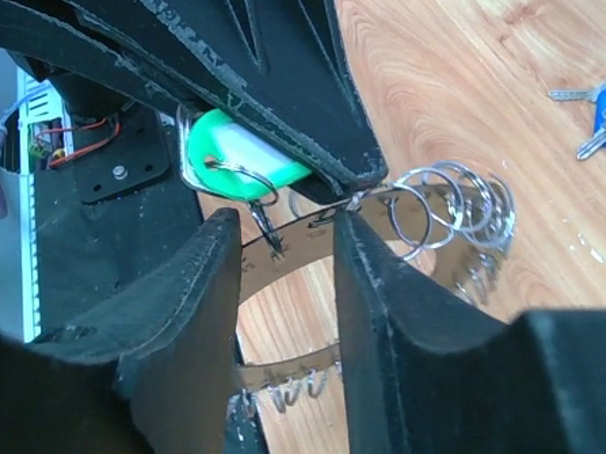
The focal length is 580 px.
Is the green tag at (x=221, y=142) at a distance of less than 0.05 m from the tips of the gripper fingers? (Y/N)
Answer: Y
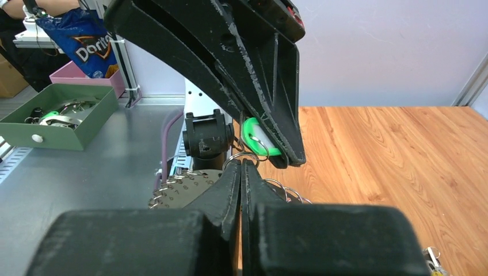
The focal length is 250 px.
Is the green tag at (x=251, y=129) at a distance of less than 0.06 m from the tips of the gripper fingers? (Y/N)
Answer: Y
